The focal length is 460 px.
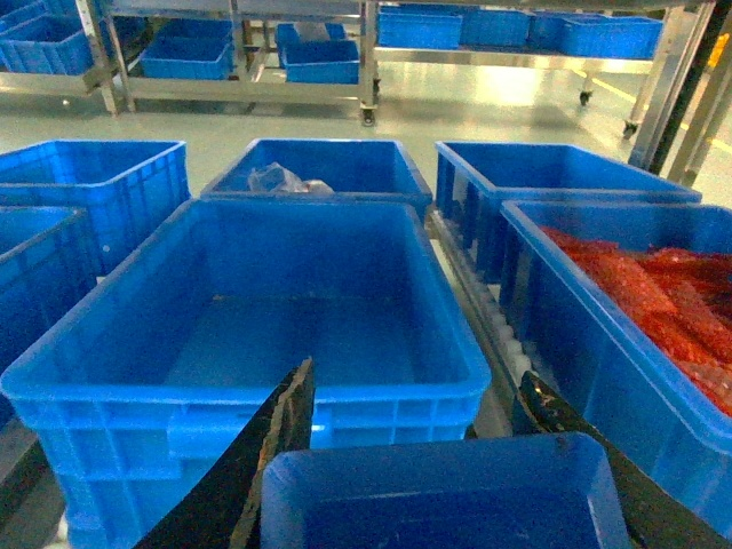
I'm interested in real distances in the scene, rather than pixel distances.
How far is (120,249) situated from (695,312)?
85.3 cm

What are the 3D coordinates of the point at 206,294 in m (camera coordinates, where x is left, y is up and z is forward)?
(0.253, -0.013, 0.691)

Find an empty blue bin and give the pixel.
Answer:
(263, 309)

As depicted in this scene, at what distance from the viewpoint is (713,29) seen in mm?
824

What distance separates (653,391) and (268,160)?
96.5cm

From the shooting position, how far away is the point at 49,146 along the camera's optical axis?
1.035m

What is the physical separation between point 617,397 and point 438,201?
822mm

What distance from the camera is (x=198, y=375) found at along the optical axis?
1.842 feet

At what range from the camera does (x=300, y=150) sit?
1.097m

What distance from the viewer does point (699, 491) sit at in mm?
303

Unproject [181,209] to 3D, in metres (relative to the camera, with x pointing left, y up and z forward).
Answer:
(0.260, 0.102, 0.617)

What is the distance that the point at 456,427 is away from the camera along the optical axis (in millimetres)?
323

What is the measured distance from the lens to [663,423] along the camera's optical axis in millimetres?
328

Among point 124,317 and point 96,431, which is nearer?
point 96,431

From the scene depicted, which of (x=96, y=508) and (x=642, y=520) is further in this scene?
(x=96, y=508)

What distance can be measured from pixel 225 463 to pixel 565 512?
4.9cm

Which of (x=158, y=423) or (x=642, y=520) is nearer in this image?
(x=642, y=520)

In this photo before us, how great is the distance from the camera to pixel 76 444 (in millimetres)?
305
